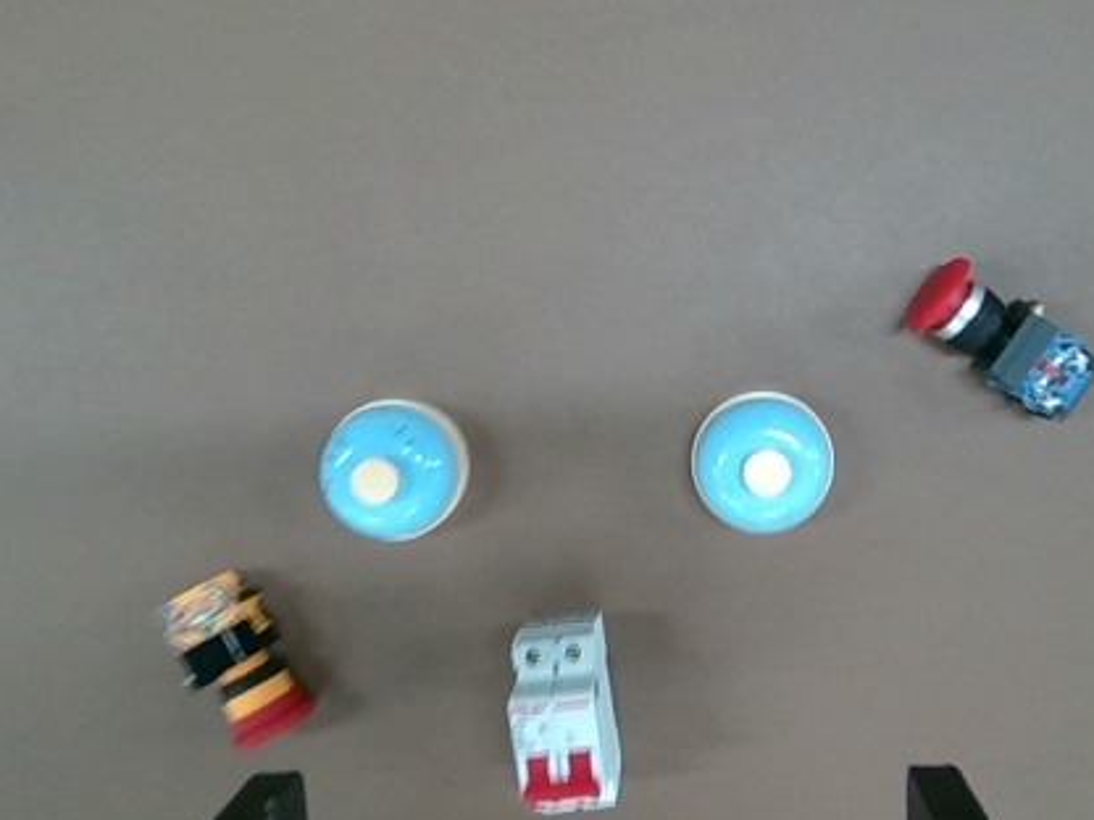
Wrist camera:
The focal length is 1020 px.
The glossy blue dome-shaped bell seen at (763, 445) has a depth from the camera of 43 centimetres.
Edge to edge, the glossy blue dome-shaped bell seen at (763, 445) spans 6 centimetres.
